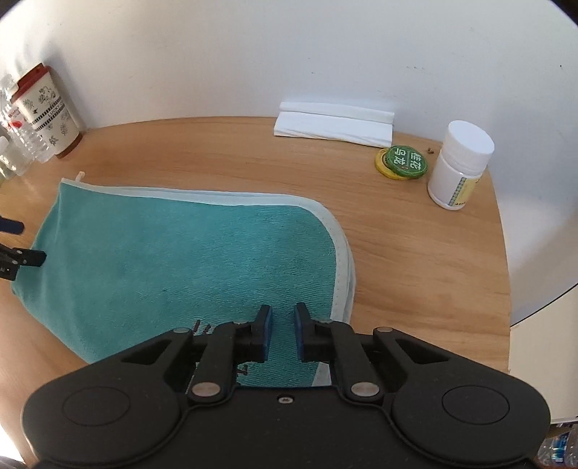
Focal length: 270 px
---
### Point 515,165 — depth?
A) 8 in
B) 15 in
A

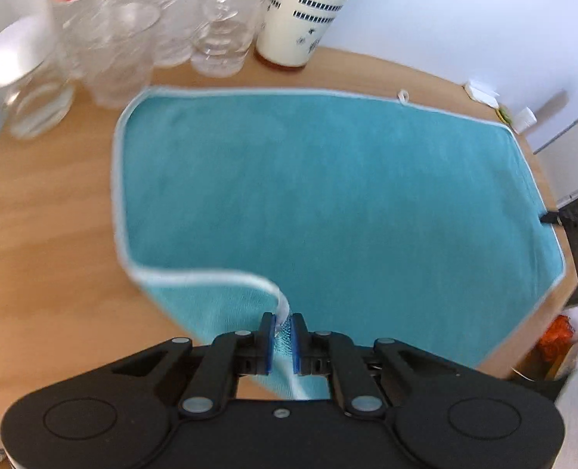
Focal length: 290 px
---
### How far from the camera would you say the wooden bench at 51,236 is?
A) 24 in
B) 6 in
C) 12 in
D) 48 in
B

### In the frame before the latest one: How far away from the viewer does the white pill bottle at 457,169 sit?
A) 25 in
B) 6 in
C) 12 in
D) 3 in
B

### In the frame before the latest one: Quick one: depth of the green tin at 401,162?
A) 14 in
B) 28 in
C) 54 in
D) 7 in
D

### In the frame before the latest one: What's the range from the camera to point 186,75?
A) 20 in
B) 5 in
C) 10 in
C

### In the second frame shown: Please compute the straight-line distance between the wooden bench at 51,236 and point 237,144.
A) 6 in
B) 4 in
A

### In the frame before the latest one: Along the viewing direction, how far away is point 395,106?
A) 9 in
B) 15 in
A

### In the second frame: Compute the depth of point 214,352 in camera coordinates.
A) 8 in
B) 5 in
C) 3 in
C

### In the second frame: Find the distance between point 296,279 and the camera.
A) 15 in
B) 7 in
B

